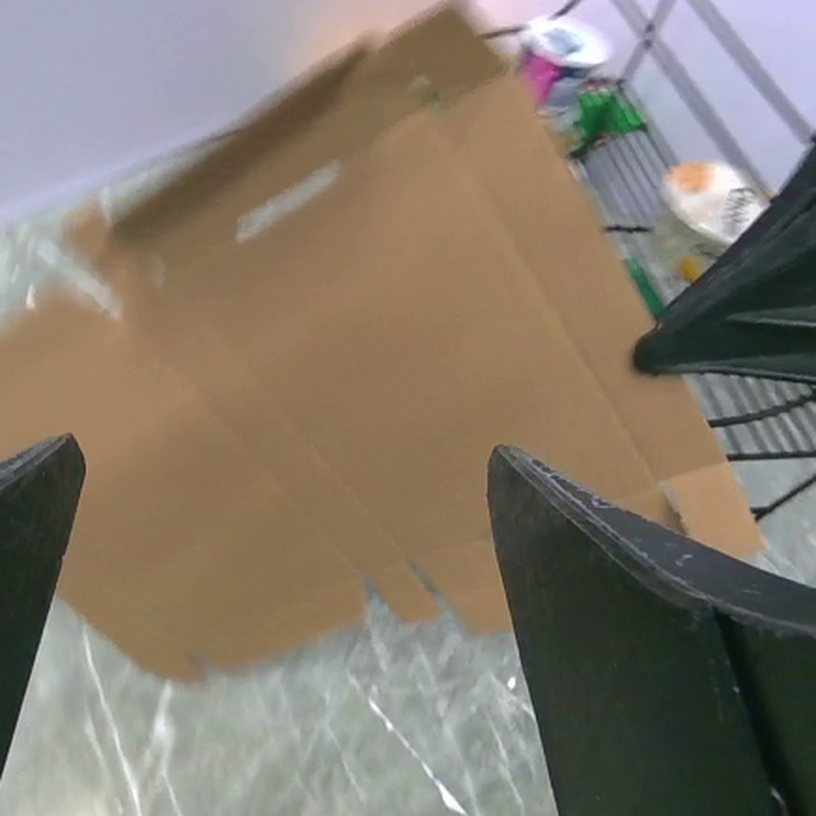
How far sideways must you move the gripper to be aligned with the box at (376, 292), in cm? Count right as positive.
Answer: 3.0
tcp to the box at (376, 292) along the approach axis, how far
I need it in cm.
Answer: 12.2
